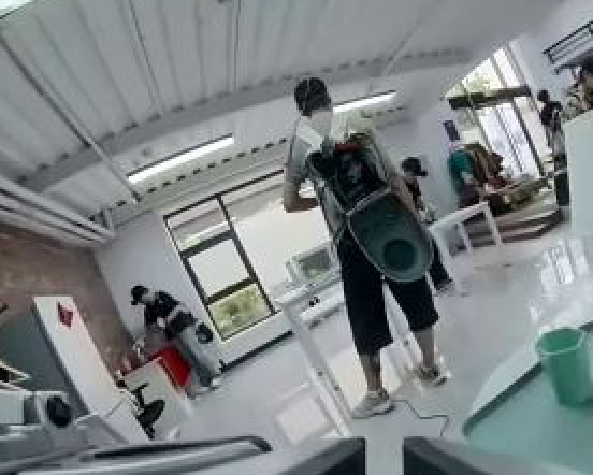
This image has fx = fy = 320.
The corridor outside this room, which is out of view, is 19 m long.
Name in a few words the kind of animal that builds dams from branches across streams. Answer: A beaver
Estimate depth: the surface at (121, 149). Give it in metres. Answer in JSON. Answer: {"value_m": 3.17}
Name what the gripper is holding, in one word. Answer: Nothing
What distance separates the surface at (200, 76) from the camera? Give it in metres. Answer in JSON. Answer: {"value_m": 2.88}
Give me the depth of the surface at (192, 31). Give it in metres. Answer in JSON. Answer: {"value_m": 2.31}
Work out whether the cup at (563, 366) or the surface at (170, 91) is the more distant one. Answer in JSON. Answer: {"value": "surface at (170, 91)"}
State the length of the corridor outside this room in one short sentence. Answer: The corridor is 19 m long.
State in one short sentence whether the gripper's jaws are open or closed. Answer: The gripper's jaws are slightly open.
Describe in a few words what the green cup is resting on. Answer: A pale green surface
